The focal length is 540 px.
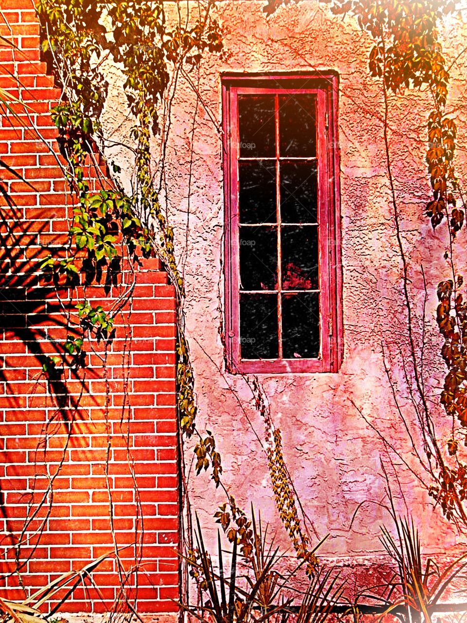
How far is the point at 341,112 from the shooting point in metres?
3.78

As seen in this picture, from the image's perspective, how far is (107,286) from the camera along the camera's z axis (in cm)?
335

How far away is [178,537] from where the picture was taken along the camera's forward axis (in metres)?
3.32

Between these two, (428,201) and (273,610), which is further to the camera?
(428,201)

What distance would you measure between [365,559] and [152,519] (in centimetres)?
147

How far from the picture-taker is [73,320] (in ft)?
11.0

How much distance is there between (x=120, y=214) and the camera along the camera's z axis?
3391mm

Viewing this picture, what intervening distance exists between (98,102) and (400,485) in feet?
10.9

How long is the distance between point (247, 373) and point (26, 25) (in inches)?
103

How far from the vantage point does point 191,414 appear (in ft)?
12.0

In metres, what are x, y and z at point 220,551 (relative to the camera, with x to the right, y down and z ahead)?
(-0.08, 1.55, 3.51)

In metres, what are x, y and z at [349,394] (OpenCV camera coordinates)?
(0.80, 0.57, 3.73)

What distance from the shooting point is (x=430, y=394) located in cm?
378

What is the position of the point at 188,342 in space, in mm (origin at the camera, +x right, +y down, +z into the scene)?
(-305, 212, 3725)

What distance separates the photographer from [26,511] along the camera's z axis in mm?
3293

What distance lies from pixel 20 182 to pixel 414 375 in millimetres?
2892

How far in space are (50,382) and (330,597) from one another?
7.68ft

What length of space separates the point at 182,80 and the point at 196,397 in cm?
217

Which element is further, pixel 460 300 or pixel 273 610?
pixel 460 300

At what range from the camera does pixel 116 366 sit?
3.34m
